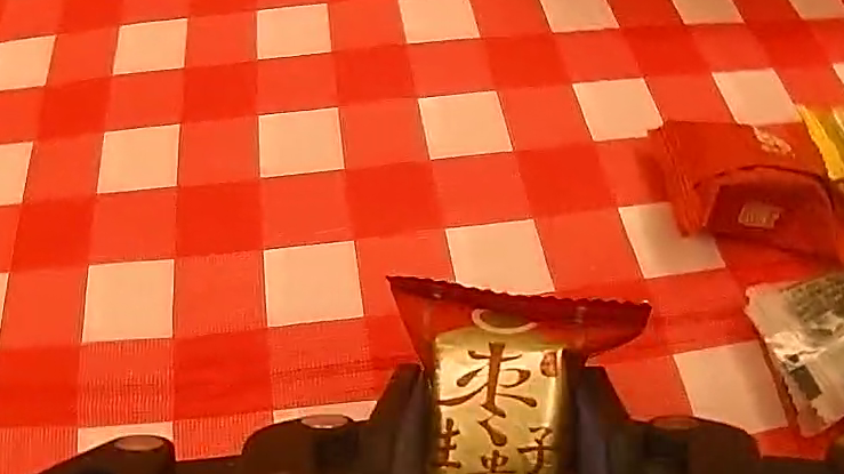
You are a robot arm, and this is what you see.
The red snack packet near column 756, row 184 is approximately 3.5 centimeters in width.
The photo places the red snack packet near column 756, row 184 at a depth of 24.7 centimeters.
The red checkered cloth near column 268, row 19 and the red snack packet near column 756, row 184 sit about 18.8 centimeters from each other.
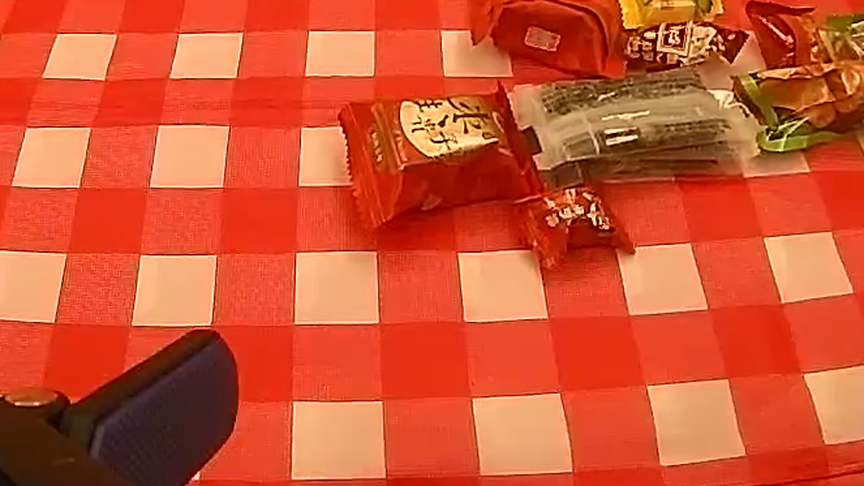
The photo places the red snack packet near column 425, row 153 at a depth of 31.7 centimeters.
